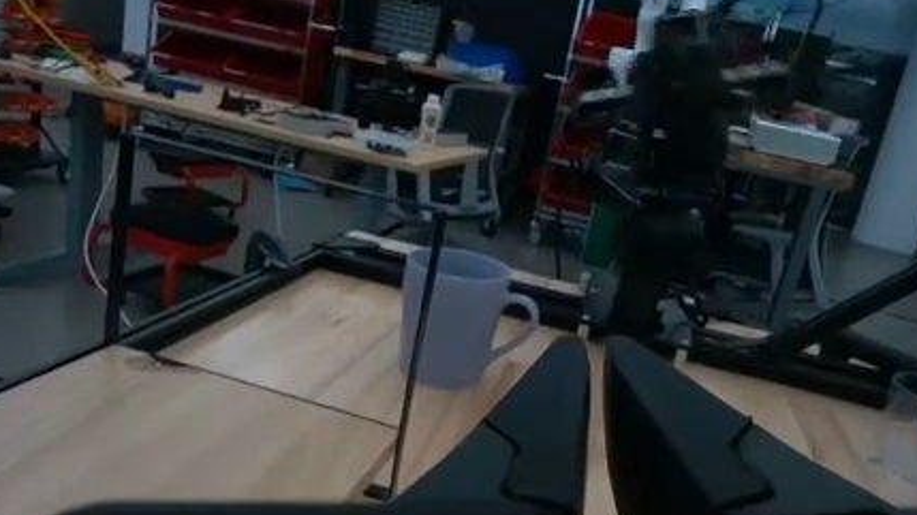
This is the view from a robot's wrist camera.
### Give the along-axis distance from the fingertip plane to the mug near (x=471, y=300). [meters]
about 0.403 m

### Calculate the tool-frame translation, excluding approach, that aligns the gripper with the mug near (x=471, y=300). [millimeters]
left 65 mm; down 164 mm

